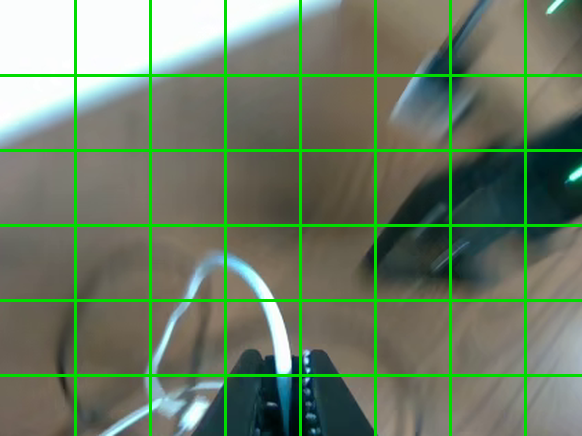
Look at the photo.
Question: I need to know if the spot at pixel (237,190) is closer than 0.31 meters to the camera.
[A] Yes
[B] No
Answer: [B]

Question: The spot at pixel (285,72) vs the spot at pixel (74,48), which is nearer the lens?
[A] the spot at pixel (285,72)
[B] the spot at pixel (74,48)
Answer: [B]

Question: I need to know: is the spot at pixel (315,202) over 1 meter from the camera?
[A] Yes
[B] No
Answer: [B]

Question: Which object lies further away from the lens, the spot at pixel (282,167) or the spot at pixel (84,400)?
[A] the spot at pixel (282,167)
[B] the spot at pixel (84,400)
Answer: [A]

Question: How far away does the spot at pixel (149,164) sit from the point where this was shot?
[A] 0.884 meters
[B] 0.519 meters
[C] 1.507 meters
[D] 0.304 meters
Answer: [B]

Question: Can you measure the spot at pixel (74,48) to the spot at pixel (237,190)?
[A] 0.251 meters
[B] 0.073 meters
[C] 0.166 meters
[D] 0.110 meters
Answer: [A]

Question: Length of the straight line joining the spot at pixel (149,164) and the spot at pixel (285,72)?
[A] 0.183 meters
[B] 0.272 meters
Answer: [B]

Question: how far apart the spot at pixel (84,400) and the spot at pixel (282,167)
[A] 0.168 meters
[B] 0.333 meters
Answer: [B]

